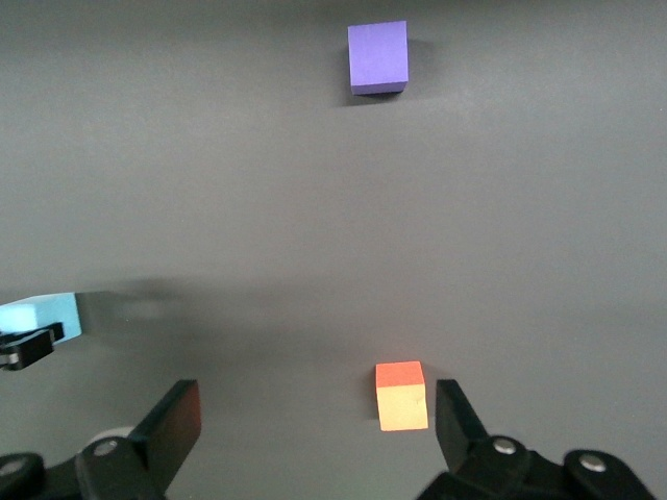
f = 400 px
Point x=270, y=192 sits 20.6 inches from the camera.
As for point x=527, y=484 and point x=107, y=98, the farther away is point x=107, y=98.
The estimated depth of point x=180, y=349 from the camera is 22.9 inches.
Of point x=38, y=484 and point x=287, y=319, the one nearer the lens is point x=38, y=484.
